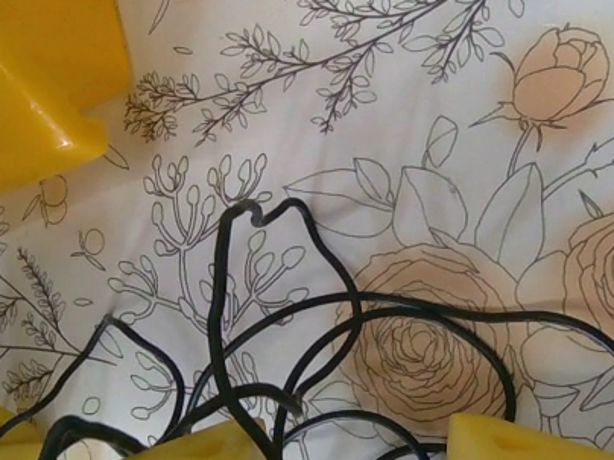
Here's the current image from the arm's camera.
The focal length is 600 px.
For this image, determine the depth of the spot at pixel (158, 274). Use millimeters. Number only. 147
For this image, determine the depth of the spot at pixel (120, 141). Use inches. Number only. 6.1
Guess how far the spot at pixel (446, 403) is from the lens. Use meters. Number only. 0.114
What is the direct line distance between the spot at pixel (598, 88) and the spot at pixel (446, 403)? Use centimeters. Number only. 6.5
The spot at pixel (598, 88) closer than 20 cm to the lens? Yes
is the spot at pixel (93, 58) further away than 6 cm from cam Yes
